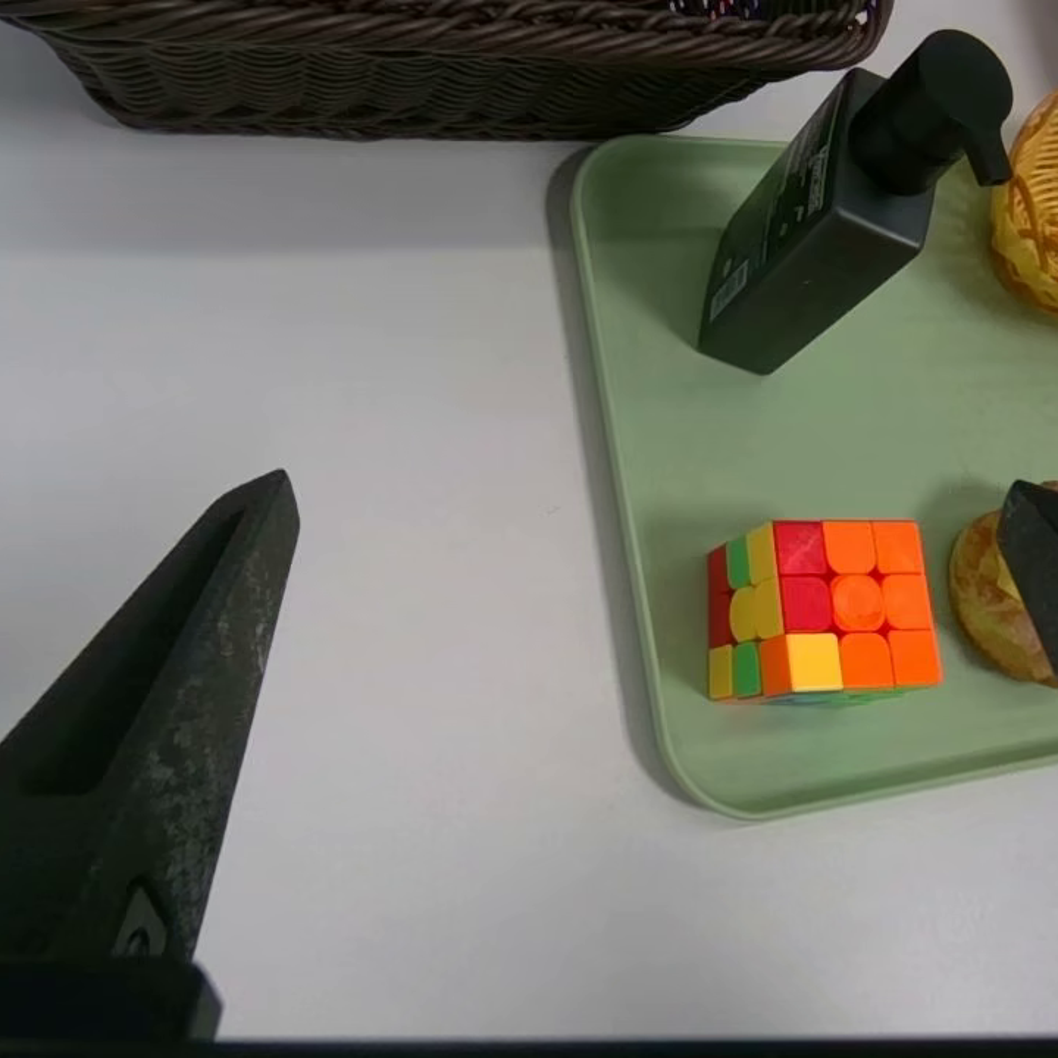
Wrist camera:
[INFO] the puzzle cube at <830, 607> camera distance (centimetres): 29.9
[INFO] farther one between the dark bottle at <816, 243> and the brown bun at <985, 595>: brown bun
